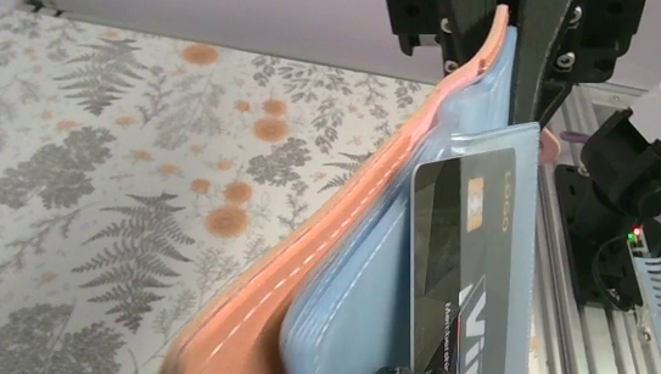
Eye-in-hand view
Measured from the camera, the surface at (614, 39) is 20.1 centimetres away.
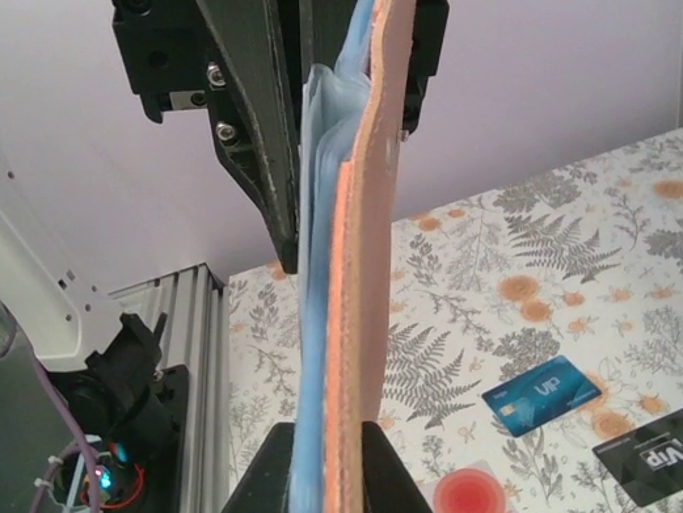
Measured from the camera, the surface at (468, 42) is 70.5 centimetres away.
